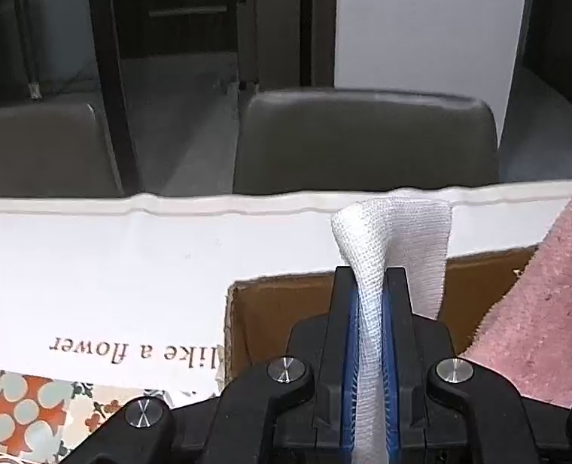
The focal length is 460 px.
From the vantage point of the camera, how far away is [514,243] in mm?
514

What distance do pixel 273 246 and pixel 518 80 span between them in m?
3.09

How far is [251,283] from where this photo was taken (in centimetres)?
28.3

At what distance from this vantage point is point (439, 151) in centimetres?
61.3

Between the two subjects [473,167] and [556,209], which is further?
[473,167]

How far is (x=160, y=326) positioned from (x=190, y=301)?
0.143 ft

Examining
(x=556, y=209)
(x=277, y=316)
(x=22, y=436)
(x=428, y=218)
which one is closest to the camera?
(x=428, y=218)

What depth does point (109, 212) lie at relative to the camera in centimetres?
60.4

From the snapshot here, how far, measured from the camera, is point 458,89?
1.35 meters

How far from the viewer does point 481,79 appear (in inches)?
52.15

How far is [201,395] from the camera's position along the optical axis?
38.9cm

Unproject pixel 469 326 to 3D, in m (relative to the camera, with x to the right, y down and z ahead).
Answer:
(0.136, 0.076, 0.329)

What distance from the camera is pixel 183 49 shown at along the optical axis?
3.11 meters

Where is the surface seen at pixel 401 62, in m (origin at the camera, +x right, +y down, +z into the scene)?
(0.343, -0.511, 1.302)

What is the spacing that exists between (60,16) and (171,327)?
1.37 metres

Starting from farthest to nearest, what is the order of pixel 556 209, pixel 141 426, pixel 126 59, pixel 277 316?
pixel 126 59
pixel 556 209
pixel 277 316
pixel 141 426

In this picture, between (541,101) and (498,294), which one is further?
(541,101)

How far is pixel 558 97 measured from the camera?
104.95 inches

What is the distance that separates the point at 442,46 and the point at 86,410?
4.327 feet

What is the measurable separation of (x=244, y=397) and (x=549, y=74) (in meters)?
3.52

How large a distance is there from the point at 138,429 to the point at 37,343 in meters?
0.44

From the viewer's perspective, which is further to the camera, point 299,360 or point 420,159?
point 420,159

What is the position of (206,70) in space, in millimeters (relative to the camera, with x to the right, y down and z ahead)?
(-570, -1081, 3006)
